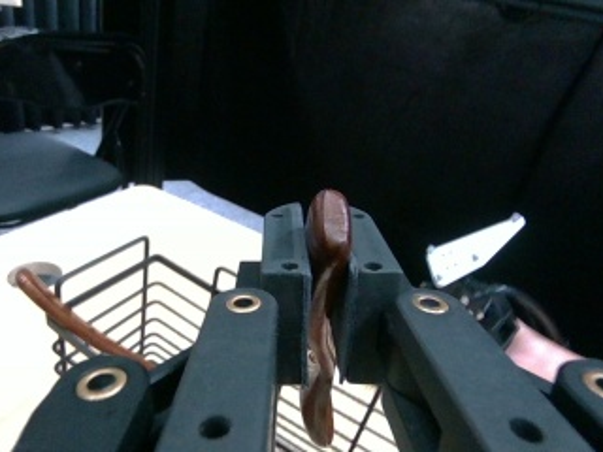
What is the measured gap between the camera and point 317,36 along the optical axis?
123.6 centimetres

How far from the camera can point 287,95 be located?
52.32 inches

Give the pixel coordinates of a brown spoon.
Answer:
[328, 230]

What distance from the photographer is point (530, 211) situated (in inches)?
43.49

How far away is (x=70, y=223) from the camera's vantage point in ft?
1.62

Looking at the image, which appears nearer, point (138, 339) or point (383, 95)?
point (138, 339)

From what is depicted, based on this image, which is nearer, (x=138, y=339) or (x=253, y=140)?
(x=138, y=339)

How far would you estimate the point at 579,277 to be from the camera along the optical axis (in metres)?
1.10

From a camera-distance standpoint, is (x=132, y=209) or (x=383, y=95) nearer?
(x=132, y=209)

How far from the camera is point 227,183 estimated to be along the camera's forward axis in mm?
1528

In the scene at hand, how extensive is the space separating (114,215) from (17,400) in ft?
0.94

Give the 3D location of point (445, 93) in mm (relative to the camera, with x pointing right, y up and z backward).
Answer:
(386, 358, -1126)

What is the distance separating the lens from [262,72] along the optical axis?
1340mm

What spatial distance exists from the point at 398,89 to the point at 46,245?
3.319ft

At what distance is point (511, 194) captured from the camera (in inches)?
43.91

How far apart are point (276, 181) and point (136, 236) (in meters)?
0.95

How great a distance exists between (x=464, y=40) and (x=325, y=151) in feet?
1.60

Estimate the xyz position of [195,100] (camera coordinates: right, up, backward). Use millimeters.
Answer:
(-389, 456, -1464)
